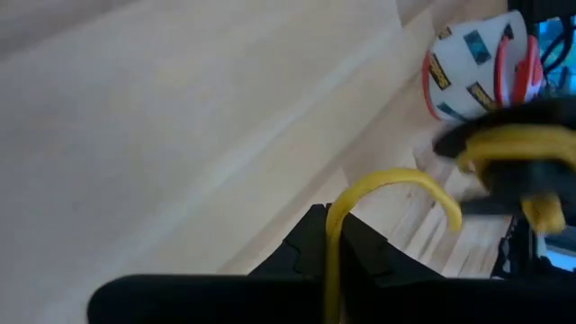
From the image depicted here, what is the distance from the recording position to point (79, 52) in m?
0.091

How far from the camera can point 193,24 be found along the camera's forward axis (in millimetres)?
114

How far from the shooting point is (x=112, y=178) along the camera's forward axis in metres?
0.101

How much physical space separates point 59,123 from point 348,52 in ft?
0.494

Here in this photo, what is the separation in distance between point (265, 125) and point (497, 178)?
109 mm

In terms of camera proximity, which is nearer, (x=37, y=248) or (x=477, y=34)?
(x=37, y=248)

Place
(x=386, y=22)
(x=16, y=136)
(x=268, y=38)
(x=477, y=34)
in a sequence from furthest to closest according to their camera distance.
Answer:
(x=477, y=34)
(x=386, y=22)
(x=268, y=38)
(x=16, y=136)

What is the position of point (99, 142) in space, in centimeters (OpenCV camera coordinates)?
(-6.5, -0.8, 9.8)

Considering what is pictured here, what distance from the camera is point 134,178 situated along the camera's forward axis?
10.6 cm

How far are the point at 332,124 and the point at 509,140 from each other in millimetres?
88

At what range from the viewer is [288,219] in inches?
6.32

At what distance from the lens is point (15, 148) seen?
0.276 feet

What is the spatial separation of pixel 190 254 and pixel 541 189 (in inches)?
5.94

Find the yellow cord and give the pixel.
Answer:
(394, 175)

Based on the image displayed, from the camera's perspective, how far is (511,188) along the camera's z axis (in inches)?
4.92

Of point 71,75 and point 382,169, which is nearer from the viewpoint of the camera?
point 71,75

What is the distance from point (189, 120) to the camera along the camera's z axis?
11.7 centimetres

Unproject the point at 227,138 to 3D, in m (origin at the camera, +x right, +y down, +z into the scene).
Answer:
(-0.028, -0.012, 0.130)
